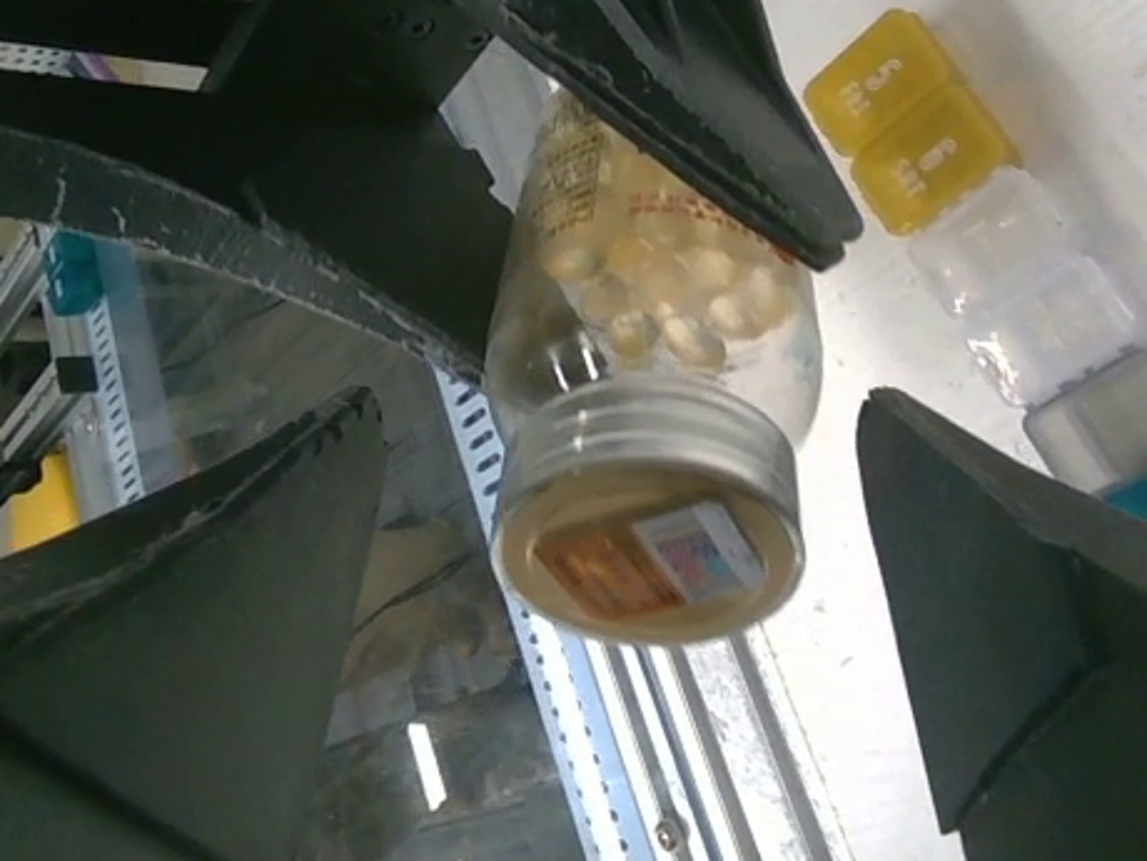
the bottle at pixel [654, 368] grasp width: 5 centimetres
measured depth of the bottle at pixel [654, 368]: 12 centimetres
